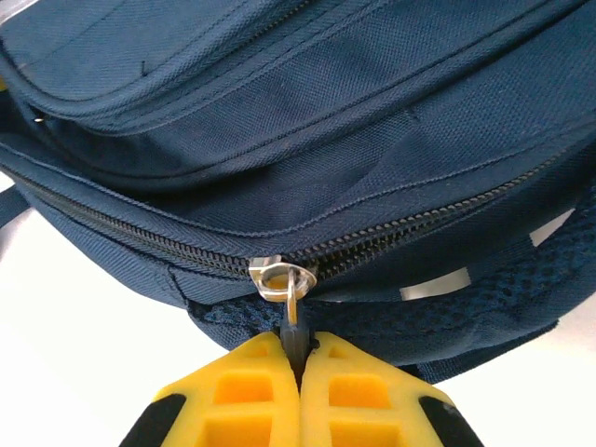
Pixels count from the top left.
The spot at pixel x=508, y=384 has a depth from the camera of 14 centimetres.
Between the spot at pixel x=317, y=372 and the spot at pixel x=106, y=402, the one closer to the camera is the spot at pixel x=317, y=372.
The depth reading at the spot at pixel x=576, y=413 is 13 centimetres.
